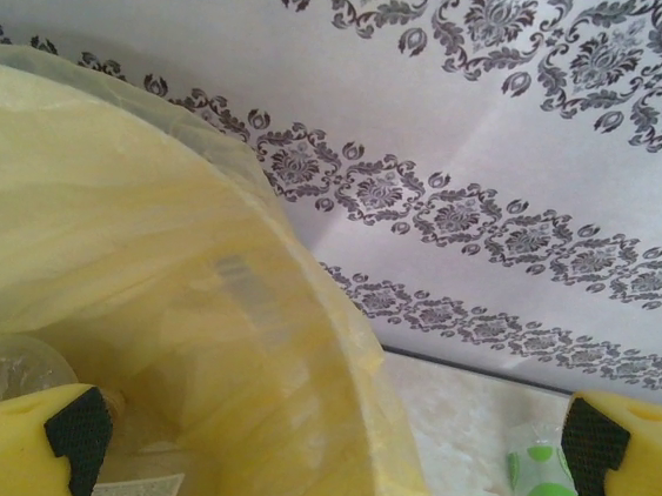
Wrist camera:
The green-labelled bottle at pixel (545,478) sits 414 mm from the camera.
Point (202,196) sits 159 mm from the camera.
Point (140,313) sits 205 mm from the camera.
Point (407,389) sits 470 mm from the camera.
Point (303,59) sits 237 mm from the camera.
